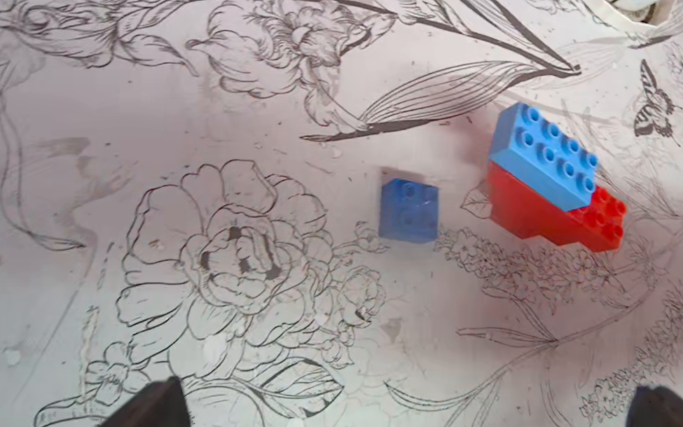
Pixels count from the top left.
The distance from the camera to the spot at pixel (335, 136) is 11.7 inches.
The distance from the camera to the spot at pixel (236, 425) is 9.9 inches.
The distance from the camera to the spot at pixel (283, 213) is 10.9 inches.
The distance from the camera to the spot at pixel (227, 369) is 10.0 inches.
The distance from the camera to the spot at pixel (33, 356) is 9.1 inches.
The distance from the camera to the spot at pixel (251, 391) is 10.1 inches.
